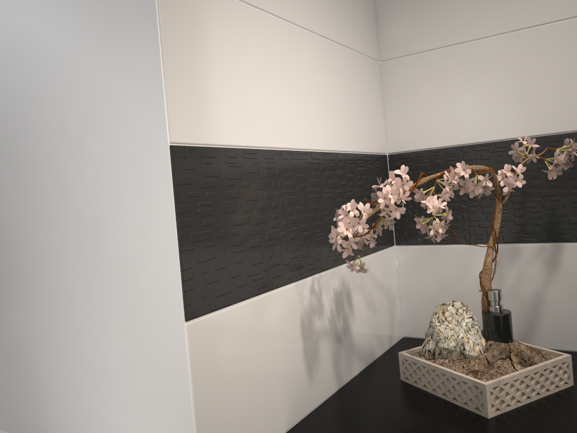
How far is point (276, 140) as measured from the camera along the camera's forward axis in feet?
3.37

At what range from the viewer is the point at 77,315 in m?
0.94

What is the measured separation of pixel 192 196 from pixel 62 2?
440mm

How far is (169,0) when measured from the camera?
2.60 feet

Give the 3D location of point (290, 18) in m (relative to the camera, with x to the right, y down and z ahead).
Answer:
(0.00, -0.43, 1.10)

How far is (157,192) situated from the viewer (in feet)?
2.63

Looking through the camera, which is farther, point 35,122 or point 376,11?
point 376,11

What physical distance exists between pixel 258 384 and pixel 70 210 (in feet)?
1.54

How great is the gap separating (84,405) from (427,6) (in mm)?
1315

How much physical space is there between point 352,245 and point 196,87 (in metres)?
0.42

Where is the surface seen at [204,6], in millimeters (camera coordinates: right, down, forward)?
(-145, -362, 861)

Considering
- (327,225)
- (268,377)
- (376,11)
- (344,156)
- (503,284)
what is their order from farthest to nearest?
(376,11) → (503,284) → (344,156) → (327,225) → (268,377)

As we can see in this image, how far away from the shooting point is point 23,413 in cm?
107

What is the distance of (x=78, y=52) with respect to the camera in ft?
2.90

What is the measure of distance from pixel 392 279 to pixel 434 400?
0.46 m

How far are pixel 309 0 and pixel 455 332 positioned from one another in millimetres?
831

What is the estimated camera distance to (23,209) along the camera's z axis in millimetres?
1014

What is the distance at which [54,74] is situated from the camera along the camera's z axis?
3.04 feet

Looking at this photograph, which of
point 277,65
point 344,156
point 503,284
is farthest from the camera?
point 503,284

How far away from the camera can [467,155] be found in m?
1.41

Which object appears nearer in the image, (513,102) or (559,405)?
(559,405)

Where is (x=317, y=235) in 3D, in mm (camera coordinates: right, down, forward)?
(67, 43, 1150)

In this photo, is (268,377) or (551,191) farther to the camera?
(551,191)
